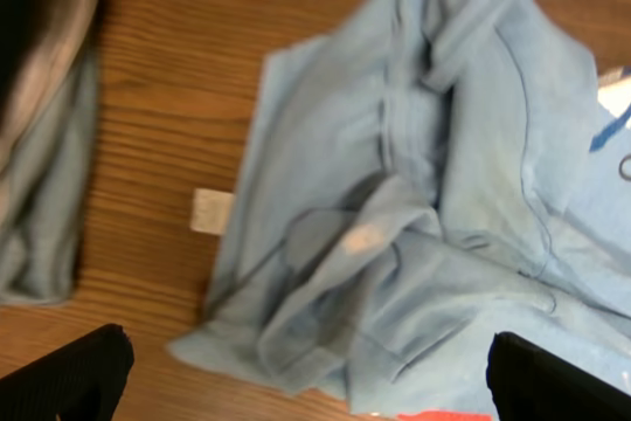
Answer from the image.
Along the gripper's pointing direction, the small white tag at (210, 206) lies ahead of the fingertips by 14 cm.
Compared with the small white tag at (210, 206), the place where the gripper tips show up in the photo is lower.
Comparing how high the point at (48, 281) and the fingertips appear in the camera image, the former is higher.
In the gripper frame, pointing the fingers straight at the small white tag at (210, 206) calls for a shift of 6 cm to the left and 3 cm down.
